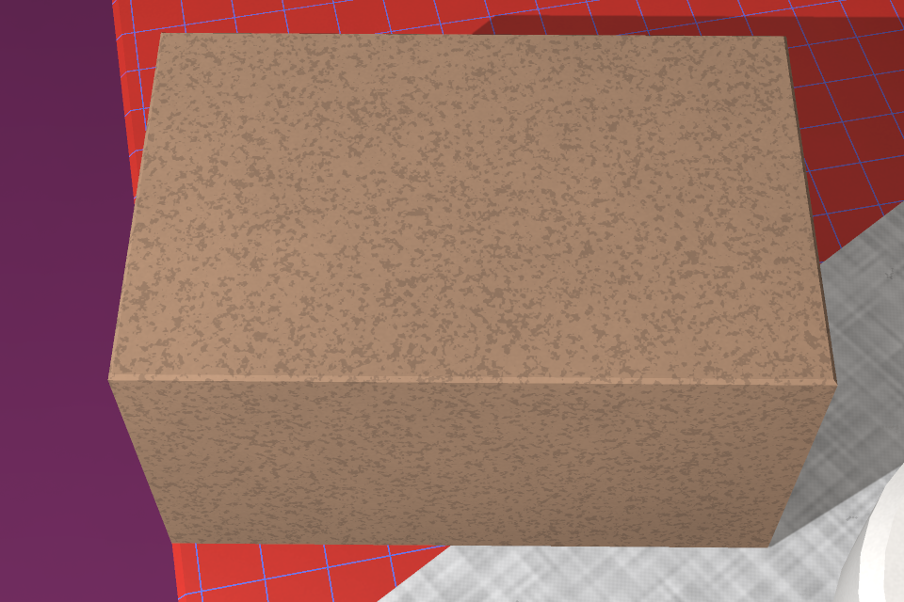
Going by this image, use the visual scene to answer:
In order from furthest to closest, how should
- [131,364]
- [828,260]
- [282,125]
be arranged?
[828,260] → [282,125] → [131,364]

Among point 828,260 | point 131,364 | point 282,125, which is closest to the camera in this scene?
point 131,364

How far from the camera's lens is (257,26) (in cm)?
42.4

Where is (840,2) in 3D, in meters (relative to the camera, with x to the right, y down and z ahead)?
(0.110, -0.085, 0.429)

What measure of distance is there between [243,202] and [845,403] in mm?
154

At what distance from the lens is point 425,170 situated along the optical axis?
11.86 inches

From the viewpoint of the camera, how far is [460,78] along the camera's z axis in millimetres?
314

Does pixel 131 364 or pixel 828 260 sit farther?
pixel 828 260

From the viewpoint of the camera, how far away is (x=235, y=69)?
0.316 m

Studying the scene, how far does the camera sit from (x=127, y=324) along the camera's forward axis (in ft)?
0.925

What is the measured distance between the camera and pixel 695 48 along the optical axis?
319 millimetres

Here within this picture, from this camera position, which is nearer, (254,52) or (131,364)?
(131,364)

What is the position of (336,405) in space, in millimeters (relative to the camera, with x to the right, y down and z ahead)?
(-22, 20, 284)

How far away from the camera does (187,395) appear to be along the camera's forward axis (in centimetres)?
28.1

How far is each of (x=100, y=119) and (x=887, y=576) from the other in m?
1.002

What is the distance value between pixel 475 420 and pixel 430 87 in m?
0.072

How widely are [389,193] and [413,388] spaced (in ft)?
0.141

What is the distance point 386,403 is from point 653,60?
95 mm

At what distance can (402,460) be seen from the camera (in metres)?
0.303

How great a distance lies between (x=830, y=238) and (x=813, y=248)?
0.319 ft

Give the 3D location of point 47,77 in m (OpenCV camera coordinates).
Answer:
(-0.330, -0.182, 1.233)

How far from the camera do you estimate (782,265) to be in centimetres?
28.9

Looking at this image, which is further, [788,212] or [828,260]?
[828,260]
